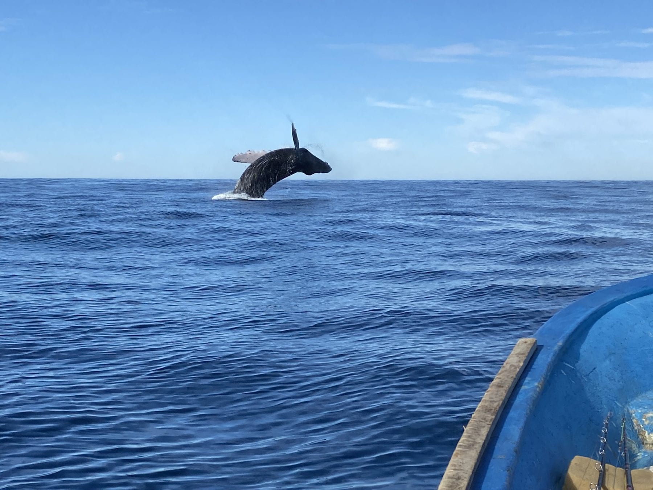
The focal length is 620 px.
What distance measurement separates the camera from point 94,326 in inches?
476

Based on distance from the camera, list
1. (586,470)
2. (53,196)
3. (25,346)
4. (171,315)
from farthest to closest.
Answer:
(53,196) > (171,315) > (25,346) > (586,470)

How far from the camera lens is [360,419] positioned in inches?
303

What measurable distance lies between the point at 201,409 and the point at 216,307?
19.2 feet

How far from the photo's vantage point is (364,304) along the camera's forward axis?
1407cm

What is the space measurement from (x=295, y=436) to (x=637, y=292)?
463 cm

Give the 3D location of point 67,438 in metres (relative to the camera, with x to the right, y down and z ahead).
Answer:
(-3.01, 2.25, 7.20)

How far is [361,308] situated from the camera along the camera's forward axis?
13.6 m

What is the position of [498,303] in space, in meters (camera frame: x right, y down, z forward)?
(3.85, 1.31, 13.88)

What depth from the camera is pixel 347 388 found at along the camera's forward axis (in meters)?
8.69

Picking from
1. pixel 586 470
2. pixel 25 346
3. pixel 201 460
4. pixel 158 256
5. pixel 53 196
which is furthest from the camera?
pixel 53 196

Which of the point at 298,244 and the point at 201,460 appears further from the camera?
the point at 298,244

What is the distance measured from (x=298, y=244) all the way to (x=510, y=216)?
18382 mm

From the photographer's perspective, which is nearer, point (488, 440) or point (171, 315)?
point (488, 440)

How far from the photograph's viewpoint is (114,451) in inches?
269

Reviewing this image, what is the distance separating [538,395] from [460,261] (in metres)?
15.7

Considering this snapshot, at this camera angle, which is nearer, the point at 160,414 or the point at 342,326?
the point at 160,414

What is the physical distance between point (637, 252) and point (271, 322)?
49.2ft

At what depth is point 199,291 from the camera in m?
15.8

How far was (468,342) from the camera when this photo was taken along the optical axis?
10969 millimetres

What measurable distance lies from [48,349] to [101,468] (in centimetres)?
482

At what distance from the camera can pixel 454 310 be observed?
13312mm

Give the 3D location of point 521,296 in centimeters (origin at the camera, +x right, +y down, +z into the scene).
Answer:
(465, 123, 1473)
